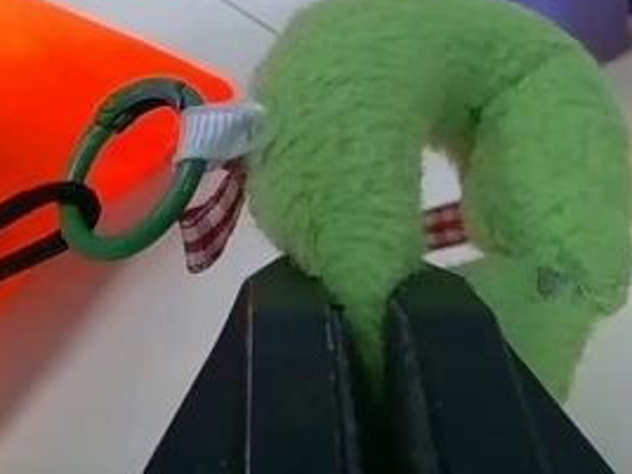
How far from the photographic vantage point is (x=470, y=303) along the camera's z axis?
83 mm

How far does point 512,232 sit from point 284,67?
0.032 m

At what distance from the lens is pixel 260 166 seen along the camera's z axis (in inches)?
3.83

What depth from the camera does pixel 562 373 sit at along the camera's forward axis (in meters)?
0.106

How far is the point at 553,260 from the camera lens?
106 mm

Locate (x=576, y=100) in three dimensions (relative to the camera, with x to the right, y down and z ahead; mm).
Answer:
(31, -16, 115)

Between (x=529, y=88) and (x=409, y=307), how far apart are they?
4.5cm

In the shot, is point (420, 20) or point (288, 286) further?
point (420, 20)

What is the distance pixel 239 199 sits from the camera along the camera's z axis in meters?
0.105

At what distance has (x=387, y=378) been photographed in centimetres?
7.9

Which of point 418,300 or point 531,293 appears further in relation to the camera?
point 531,293

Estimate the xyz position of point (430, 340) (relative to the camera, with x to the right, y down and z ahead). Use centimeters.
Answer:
(0.9, 0.8, 7.6)

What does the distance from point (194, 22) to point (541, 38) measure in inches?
9.28

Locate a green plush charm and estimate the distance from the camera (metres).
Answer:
(446, 133), 0.113 metres

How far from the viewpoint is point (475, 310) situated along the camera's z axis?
0.081 m

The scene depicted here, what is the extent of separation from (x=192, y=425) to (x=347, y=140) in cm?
3.8

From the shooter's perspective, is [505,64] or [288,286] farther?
[505,64]

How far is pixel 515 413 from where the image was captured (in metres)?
0.070

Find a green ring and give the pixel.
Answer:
(128, 170)
